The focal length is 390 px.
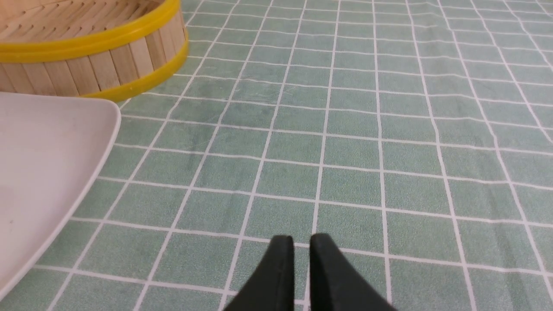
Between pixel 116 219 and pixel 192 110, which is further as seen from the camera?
pixel 192 110

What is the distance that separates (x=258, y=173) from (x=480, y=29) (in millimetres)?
378

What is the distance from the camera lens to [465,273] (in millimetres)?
239

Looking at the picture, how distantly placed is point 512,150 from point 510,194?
0.180 ft

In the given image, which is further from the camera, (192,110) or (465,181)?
(192,110)

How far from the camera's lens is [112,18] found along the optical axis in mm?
444

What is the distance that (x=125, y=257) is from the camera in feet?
0.796

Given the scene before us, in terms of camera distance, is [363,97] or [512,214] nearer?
[512,214]

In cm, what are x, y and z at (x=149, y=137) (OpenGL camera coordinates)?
(-10.6, 1.8, -32.8)

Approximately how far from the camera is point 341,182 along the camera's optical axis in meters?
0.293

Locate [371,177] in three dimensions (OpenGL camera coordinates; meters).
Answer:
(0.073, -0.014, -0.299)

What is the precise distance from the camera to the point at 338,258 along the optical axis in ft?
0.307

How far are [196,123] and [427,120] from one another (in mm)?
206

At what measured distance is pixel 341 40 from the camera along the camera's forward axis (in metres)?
0.466

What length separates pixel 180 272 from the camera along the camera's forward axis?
235mm

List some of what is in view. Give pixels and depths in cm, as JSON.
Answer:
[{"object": "plate", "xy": [43, 151], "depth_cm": 30.5}]

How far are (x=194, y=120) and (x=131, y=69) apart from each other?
7.8cm

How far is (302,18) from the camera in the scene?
1.671 feet
